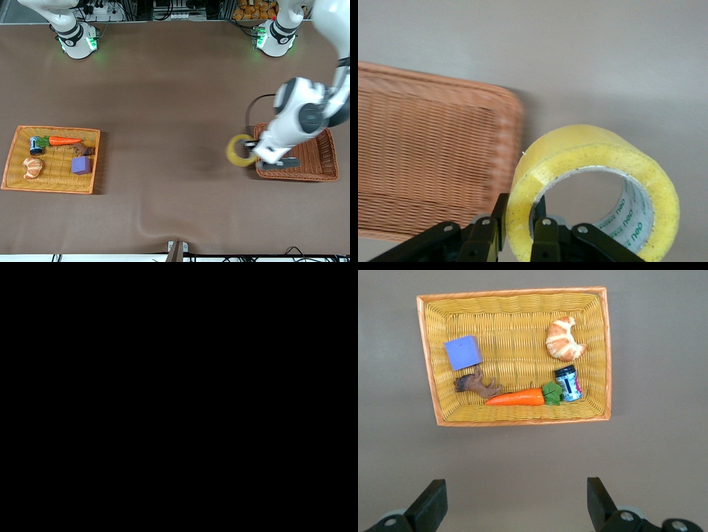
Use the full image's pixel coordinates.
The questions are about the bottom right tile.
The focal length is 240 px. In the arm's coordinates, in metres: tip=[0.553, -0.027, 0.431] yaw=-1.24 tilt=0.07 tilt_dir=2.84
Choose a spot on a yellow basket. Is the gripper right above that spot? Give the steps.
Yellow basket: at (514, 355)
Where the gripper would land: (534, 391)
Error right in the image: about -0.047 m
Error up in the image: about 0.082 m
Image right, in the arm's axes = (cos(yaw), sin(yaw)) = (cos(-1.24), sin(-1.24)) = (0.325, -0.946)
Image up, in the arm's axes = (-sin(yaw), cos(yaw)) = (0.946, 0.325)
Move = error right * image right + error up * image up = -0.047 * (0.325, -0.946) + 0.082 * (0.946, 0.325) = (0.062, 0.071) m
Goal = tip + move = (0.553, -0.027) + (0.062, 0.071) = (0.615, 0.044) m
Length of the move = sqrt(0.062^2 + 0.071^2) = 0.094 m
Lined up (within 0.02 m)? 0.094 >= 0.02, so no
